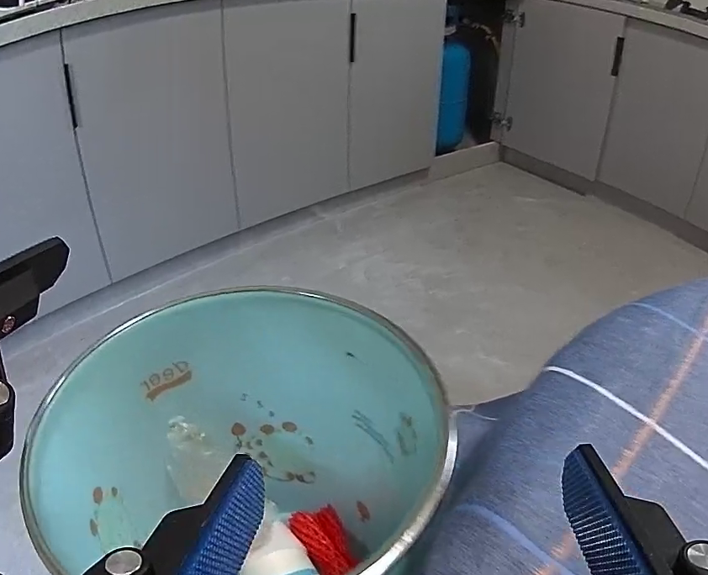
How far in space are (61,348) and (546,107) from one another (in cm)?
185.8

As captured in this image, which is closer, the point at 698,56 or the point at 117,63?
the point at 117,63

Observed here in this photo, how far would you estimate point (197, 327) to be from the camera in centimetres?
33.2

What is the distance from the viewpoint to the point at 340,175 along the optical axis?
1.63 metres

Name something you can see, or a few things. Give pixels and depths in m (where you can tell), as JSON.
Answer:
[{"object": "clear crumpled film", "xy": [183, 442]}, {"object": "red net", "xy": [326, 539]}, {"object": "teal bowl", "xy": [280, 354], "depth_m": 0.350}]

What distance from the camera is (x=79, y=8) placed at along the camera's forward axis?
87.5 cm

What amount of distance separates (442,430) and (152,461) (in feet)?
0.70

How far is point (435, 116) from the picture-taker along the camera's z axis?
1771mm

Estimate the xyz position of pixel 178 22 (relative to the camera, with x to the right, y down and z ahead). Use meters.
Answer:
(-0.417, -0.617, 1.049)

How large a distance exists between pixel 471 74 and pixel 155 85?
1.34 meters

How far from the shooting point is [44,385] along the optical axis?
1.06 m

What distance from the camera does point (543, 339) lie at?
1211 millimetres

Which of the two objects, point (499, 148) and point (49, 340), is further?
point (499, 148)

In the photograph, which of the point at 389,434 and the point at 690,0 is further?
the point at 690,0

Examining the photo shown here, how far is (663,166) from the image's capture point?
1.57 metres

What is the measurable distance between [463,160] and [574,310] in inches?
36.80

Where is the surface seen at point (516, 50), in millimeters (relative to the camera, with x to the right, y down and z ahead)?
(625, -963, 1856)

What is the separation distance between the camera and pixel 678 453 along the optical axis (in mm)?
195
